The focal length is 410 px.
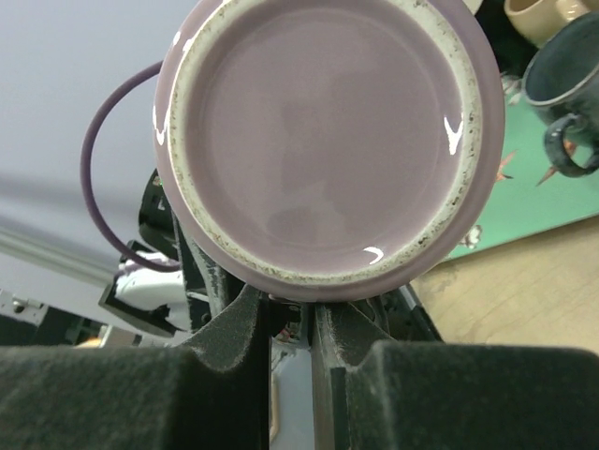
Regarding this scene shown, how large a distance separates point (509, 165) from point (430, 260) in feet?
1.417

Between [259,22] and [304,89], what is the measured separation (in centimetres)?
1.9

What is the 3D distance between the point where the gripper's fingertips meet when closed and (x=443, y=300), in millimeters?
390

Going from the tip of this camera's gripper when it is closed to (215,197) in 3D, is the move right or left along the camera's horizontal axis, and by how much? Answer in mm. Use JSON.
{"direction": "left", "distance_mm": 19}

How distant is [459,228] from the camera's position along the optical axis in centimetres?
9.8

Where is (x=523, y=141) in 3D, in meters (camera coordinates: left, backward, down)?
(-0.255, -0.462, -0.095)

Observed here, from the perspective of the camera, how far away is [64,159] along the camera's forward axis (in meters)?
0.669

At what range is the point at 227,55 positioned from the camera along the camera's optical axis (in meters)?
0.099

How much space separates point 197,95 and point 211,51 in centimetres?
1.1

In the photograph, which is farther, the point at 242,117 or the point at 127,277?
the point at 127,277

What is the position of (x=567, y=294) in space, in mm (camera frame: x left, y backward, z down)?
(-230, -345, 60)

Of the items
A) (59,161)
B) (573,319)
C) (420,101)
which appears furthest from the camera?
(59,161)

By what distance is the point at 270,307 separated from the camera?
101mm

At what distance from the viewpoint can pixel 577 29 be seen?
1.103ft

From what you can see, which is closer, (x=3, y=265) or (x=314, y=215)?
(x=314, y=215)

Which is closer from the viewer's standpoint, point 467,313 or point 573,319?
point 573,319

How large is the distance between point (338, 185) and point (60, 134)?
0.690 metres

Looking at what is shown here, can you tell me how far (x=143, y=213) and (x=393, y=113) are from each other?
24.1 centimetres

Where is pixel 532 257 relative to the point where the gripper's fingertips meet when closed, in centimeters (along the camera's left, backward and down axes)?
(-22.9, -24.5, 1.4)

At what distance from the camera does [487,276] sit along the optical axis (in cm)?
43.8

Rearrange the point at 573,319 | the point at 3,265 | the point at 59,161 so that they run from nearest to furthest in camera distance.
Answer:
the point at 573,319
the point at 59,161
the point at 3,265

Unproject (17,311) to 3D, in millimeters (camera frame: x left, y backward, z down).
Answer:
(729, -1031, 224)

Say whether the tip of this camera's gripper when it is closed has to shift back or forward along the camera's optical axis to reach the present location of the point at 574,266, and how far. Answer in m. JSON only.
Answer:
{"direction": "forward", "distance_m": 0.199}

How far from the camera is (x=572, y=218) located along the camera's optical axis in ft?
1.169

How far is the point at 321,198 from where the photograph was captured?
0.103m

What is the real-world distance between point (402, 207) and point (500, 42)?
0.460 meters

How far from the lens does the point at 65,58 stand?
60.5 cm
